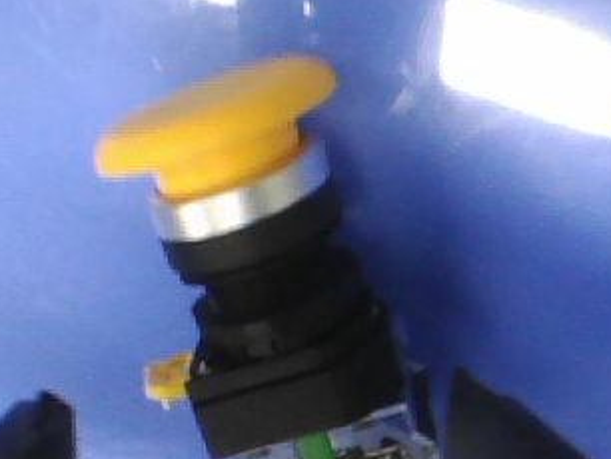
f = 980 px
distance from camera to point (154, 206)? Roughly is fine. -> Point (154, 206) sits about 13 centimeters away.
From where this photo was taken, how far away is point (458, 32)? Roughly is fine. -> Roughly 15 centimeters from the viewpoint.
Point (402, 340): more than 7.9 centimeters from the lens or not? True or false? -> True.
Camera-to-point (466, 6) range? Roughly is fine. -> Its depth is about 15 centimeters.
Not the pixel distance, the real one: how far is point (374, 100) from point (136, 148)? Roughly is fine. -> Straight line: 4 centimeters.
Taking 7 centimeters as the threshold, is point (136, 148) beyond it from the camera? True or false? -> True.
